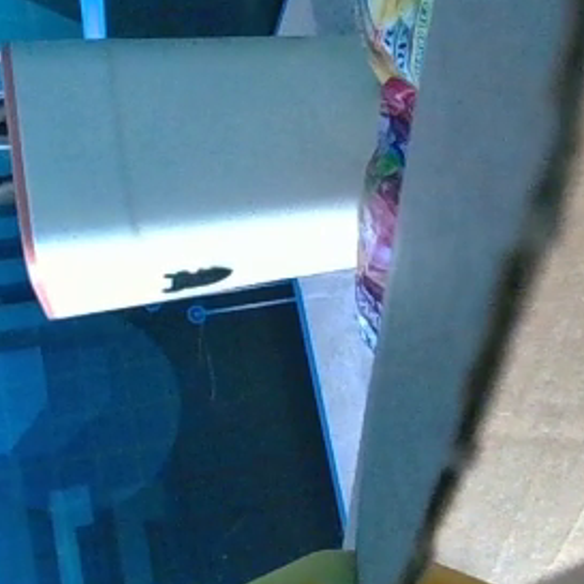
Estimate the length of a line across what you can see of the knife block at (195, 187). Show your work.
Real span ≈ 14.0 cm
Opposite edges: (187, 40), (201, 292)
Apparent span = √((201 − 187)² + (292 − 40)²) = 252 px
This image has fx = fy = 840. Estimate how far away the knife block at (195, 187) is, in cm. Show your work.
Depth = focal length × real span ÷ apparent span = 840 × 14.0 ÷ 252 = 46.7 cm
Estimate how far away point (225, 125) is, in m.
0.436
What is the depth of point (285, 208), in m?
0.442
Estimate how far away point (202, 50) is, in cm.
44.7
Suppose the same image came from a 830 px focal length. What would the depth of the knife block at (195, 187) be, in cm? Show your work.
Depth = focal length × real span ÷ apparent span = 830 × 14.0 ÷ 252 = 46.1 cm
